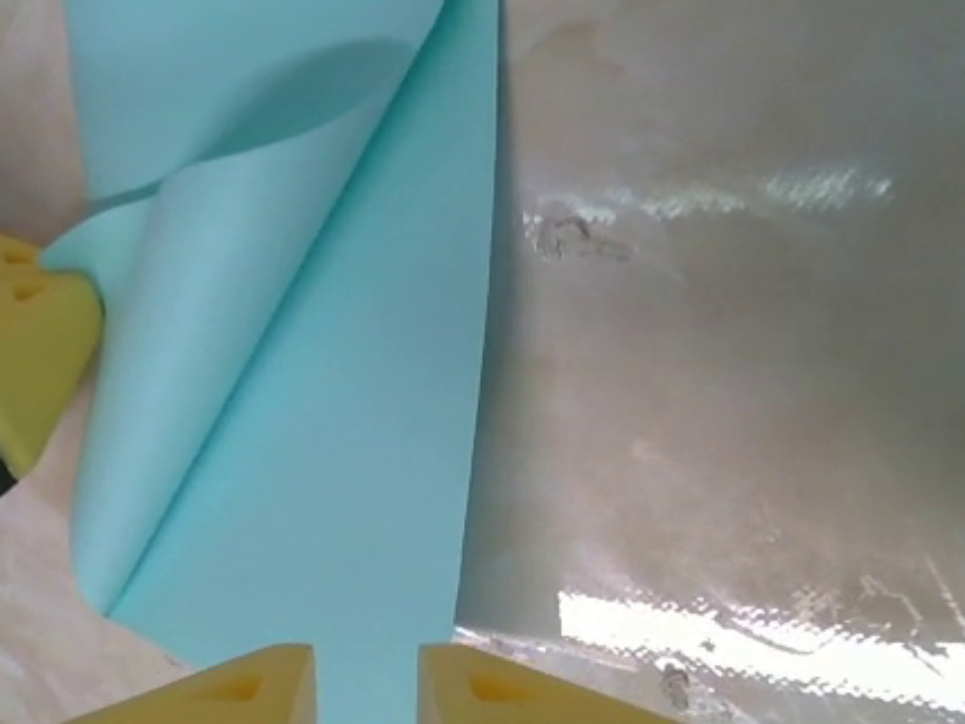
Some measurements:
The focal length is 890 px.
Prompt: Give me the range from the camera to the paper at (321, 366).
(A) 32.5 centimetres (B) 4.1 centimetres (C) 16.3 centimetres (D) 8.2 centimetres
Response: (C)

